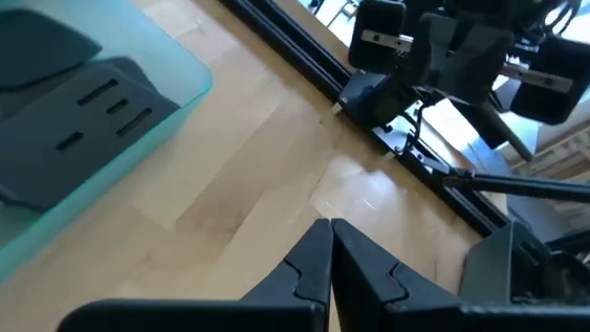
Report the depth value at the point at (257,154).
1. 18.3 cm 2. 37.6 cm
2
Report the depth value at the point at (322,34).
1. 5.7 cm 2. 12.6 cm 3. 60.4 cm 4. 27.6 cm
3
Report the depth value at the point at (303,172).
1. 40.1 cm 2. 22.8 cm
1
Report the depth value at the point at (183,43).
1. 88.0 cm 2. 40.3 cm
2
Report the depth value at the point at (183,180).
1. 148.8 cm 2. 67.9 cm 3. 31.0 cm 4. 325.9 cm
3
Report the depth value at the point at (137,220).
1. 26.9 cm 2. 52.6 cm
1
